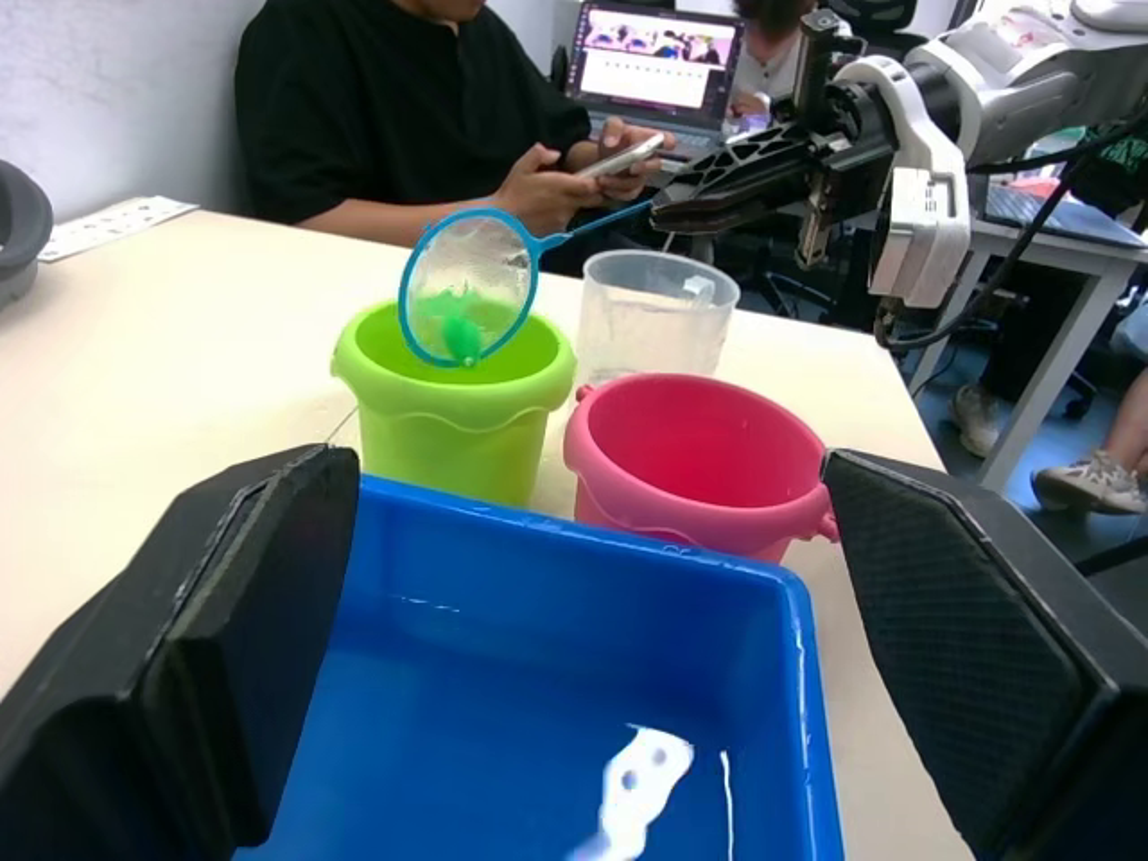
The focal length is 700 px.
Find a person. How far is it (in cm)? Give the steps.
Pixel: (415, 108)
Opposite edges: (237, 123), (625, 123)
Apparent size = 625 - 237 = 388 px
Physical size ≈ 46.2 cm
Depth = focal length × physical size / apparent size = 700 × 46.2 / 388 = 83.4 cm
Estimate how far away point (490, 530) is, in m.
0.258
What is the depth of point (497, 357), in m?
0.371
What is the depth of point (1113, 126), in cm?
32.6
